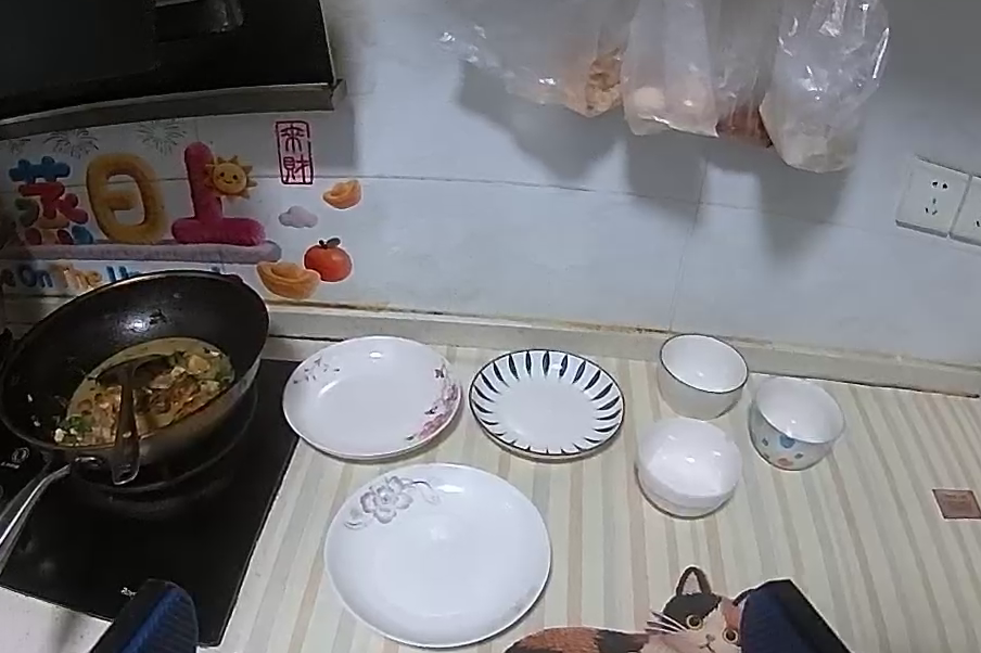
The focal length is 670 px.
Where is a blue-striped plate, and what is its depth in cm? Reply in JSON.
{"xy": [535, 401], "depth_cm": 80.3}
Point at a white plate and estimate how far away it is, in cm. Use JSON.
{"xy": [438, 553], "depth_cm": 63.7}
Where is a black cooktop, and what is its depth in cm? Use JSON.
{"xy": [83, 553], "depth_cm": 60.5}
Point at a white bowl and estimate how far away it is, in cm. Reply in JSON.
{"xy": [704, 372], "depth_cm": 79.0}
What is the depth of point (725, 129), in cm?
60.9
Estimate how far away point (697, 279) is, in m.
0.79
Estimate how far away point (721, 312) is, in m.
0.81
